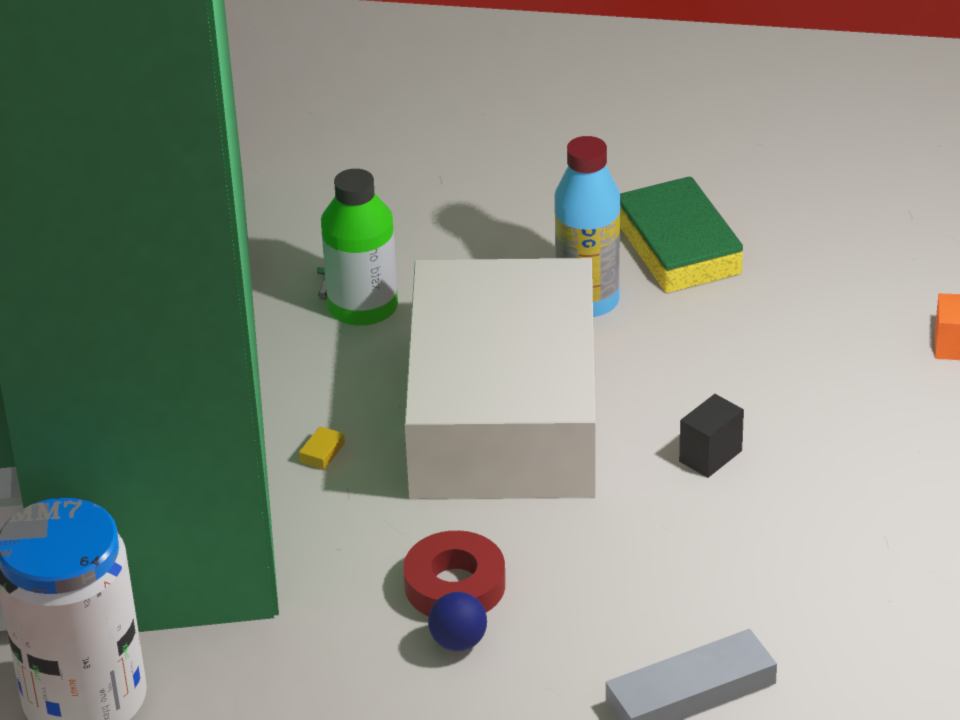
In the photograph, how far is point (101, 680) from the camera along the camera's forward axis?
175.2cm

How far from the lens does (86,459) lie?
1.757m

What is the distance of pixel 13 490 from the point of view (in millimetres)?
1962

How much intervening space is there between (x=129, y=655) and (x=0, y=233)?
0.302 metres

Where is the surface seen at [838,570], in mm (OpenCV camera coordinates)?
(248, 145, 1886)

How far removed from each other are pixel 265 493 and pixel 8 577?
0.184 m

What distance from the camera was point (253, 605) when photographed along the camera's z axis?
1857 millimetres

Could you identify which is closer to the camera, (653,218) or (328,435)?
(328,435)

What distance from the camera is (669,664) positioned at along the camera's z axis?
1.796 meters

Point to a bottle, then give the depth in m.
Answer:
(359, 251), 2.062 m

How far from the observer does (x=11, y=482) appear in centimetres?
196.9

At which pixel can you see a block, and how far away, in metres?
(711, 435), 1.938 metres

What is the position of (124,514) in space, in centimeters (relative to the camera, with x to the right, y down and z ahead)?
(-23.3, 10.1, 179.0)

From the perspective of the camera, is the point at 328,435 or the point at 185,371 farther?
the point at 328,435

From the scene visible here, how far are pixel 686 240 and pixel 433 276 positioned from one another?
0.220 meters

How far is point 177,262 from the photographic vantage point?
1.665m

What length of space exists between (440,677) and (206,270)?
33.6 cm

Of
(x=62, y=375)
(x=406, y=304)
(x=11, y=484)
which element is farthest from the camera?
(x=406, y=304)

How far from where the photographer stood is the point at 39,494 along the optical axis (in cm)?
177.1
